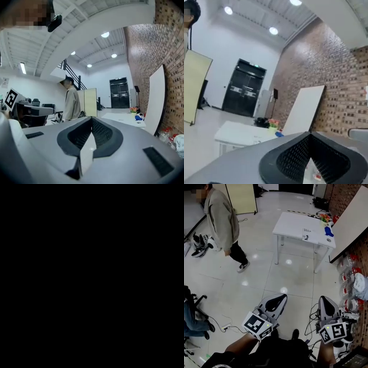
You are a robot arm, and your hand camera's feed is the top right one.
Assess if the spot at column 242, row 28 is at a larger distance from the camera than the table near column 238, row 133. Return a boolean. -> true
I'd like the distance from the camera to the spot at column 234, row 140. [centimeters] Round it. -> 81 centimeters
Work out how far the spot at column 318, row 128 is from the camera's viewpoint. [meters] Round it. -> 1.54 meters
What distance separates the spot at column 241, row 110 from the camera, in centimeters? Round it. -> 577 centimeters
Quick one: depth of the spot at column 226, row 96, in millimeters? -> 5475 millimeters
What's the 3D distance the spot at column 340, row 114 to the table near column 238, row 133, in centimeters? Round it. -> 146 centimeters
